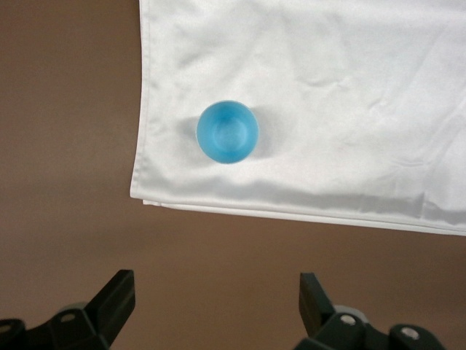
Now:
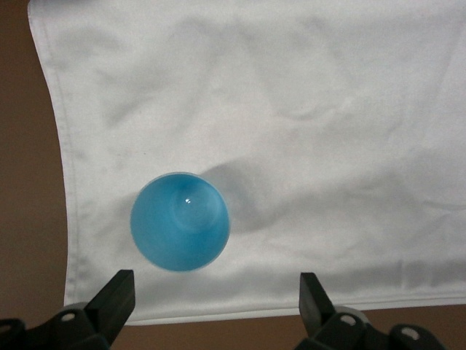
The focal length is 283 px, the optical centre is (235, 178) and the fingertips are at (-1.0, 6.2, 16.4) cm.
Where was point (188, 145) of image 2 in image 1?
[231, 90]
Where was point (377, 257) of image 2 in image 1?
[347, 188]
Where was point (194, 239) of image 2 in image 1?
[224, 156]
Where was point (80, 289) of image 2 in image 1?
[142, 176]
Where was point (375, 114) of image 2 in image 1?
[364, 91]
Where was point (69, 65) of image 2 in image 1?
[158, 18]
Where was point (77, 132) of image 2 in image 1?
[155, 68]
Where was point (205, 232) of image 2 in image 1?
[234, 152]
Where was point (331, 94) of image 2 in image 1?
[337, 71]
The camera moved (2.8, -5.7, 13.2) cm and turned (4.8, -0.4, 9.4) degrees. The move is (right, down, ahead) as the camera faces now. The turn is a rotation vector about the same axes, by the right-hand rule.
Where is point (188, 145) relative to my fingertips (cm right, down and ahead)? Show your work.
Match in image 1: (231, 90)
Lens distortion: small
Corrected for the turn = (231, 90) rotated by (-4.8, 0.4, -9.4) degrees = (221, 117)
Parallax in x = 221 - 188 = 33 px
Pixels from centre = 221 - 235 = -14 px
Depth = (focal length · move right - pixels from centre · move ahead) / parallax = (283 · 2.8 - (-14) · 13.2) / 33 = (792.4 - (-184.8)) / 33 = 977.2 / 33 = 29.6 cm
Right of the camera = (x - centre x) · depth / focal length = (188 - 235) · 29.6 / 283 = -4.9 cm
Down from the camera = (y - centre y) · depth / focal length = (145 - 178) · 29.6 / 283 = -3.5 cm
From the fingertips = (right, down, depth) - fingertips = (-4.9, -3.5, 29.6) - (-1.0, 6.2, 16.4) = (-3.9, -9.7, 13.2) cm
Would the fingertips close on that exact spot? no
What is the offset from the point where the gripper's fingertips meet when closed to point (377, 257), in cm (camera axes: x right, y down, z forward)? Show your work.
Match in image 1: (347, 188)
Lens distortion: small
Corrected for the turn = (347, 188) rotated by (-4.8, 0.4, -9.4) degrees = (352, 193)
Parallax in y = 193 - 257 = -64 px
Pixels from centre = 193 - 178 = 15 px
Depth = (focal length · move down - pixels from centre · move ahead) / parallax = (283 · (-5.7) - 15 · 13.2) / (-64) = (-1613.1 - 198) / (-64) = -1811.1 / (-64) = 28.3 cm
Right of the camera ≈ 14.4 cm
Down from the camera ≈ 8.0 cm
From the fingertips = (right, down, depth) - fingertips = (14.4, 8.0, 28.3) - (-1.0, 6.2, 16.4) = (15.4, 1.8, 11.9) cm
Would the fingertips close on that exact spot? no
